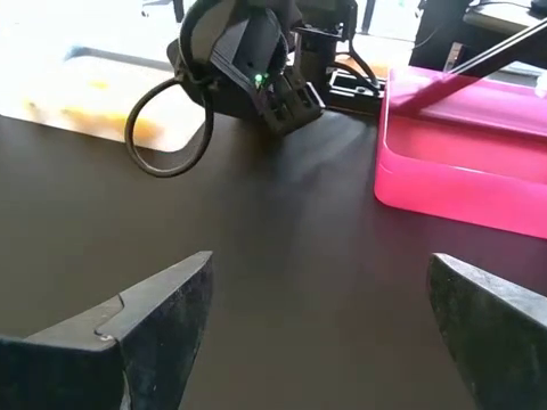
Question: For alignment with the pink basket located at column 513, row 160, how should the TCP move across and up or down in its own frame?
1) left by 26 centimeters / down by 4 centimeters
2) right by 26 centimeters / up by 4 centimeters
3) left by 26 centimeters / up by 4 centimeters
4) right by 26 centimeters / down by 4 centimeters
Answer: 4

